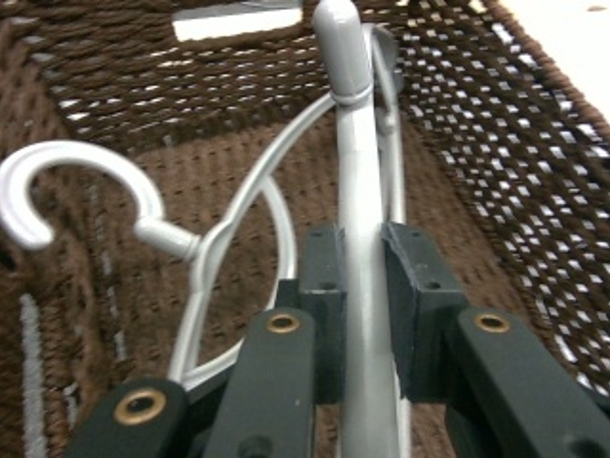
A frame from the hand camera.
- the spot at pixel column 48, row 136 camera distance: 22.4cm
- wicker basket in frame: 1
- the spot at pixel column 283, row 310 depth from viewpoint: 7.5cm
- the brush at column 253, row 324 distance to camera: not in this picture
